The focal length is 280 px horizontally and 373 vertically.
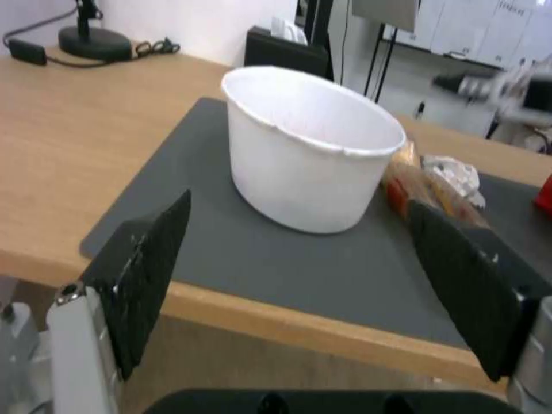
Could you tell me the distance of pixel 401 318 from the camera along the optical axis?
0.26m

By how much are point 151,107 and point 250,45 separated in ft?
0.91

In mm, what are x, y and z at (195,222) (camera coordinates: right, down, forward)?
(-85, 12, 297)

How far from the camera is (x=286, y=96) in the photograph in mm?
437

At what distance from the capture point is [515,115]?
29.1cm

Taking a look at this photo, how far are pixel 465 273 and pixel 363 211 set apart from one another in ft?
0.84

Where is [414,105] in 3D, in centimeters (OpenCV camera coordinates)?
(149.6, -81.7, 300.2)

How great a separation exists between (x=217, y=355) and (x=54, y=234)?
93.9 cm

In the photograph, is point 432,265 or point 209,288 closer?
point 432,265

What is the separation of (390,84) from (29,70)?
3.04m

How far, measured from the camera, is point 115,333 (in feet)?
0.24

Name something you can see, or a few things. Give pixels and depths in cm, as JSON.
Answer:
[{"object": "bowl", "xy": [310, 155], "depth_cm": 26.4}, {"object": "crumpled napkin", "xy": [455, 172], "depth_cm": 46.2}]

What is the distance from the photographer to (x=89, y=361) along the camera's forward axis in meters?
0.06

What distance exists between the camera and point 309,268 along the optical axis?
0.28m

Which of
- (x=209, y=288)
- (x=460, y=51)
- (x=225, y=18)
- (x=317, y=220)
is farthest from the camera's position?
(x=460, y=51)

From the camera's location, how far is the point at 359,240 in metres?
0.33

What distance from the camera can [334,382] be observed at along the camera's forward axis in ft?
3.58

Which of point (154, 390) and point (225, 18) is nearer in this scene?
point (225, 18)
